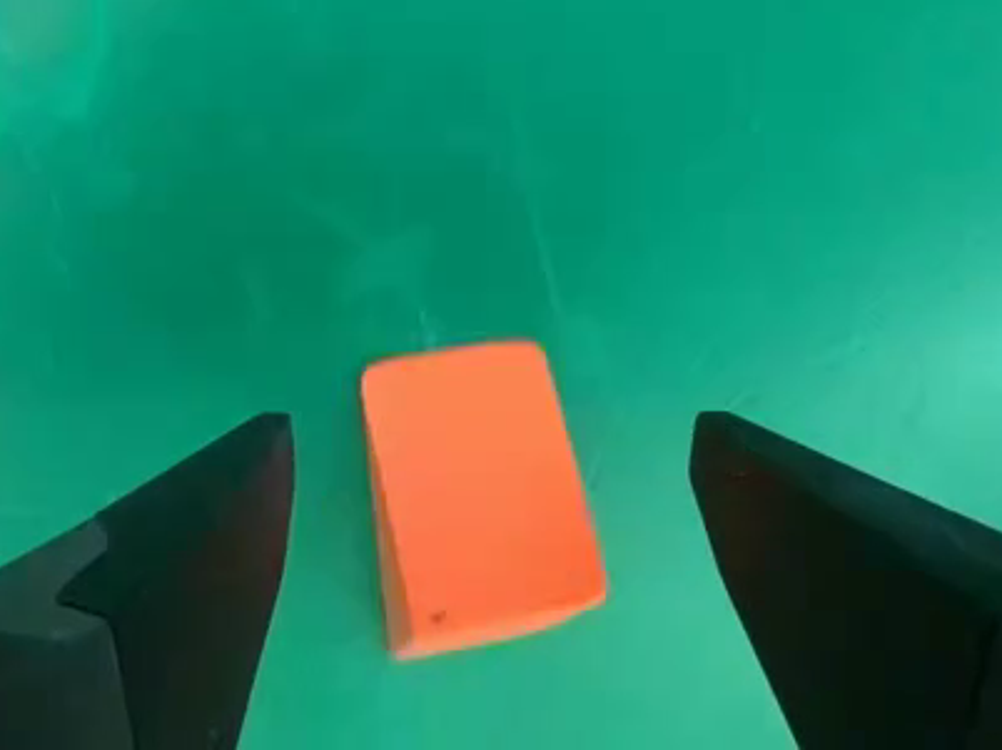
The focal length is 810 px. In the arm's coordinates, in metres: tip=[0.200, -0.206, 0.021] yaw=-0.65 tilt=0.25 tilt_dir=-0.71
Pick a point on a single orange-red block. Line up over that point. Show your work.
Single orange-red block: pixel (482, 499)
Spot straight below the gripper: (487, 450)
Gap right in the image ≈ -0.007 m
Gap up in the image ≈ 0.006 m (measured in the arm's xy plane; from this camera angle, the point appears below the landing spot)
Image right, in the arm's axes = (cos(yaw), sin(yaw)) = (cos(-0.65), sin(-0.65)) = (0.796, -0.605)
Image up, in the arm's axes = (-sin(yaw), cos(yaw)) = (0.605, 0.796)
Move = gap right × image right + gap up × image up = -0.007 × (0.796, -0.605) + 0.006 × (0.605, 0.796) = (-0.002, 0.009) m
Goal = tip + move = (0.200, -0.206) + (-0.002, 0.009) = (0.198, -0.197) m
Distance to move = √((-0.002)² + 0.009²) = 0.009 m
Lined up already (within 0.02 m)? 0.009 < 0.02, so yes
